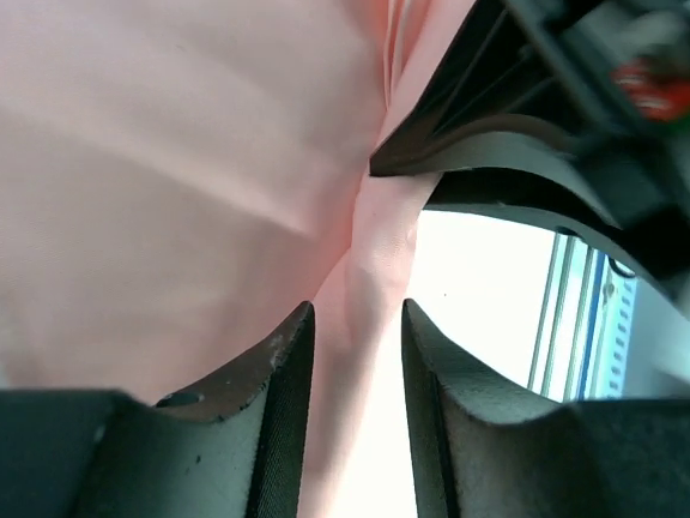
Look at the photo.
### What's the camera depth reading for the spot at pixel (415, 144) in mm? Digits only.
161

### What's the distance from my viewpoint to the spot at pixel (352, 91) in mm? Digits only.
193

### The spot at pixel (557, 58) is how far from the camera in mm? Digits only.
95

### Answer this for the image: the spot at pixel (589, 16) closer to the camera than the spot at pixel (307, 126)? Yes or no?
Yes

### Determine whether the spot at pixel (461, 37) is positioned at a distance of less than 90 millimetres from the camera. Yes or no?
No

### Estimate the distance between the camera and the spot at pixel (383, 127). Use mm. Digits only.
198

